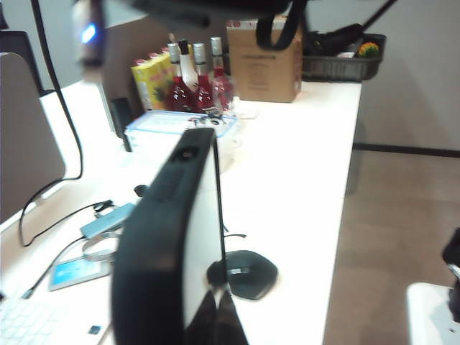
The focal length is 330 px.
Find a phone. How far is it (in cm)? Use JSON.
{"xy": [79, 269], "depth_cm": 61.9}
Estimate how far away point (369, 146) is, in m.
2.389
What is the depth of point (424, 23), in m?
1.881
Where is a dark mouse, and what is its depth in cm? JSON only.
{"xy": [251, 273], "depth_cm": 53.8}
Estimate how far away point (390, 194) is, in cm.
193.9
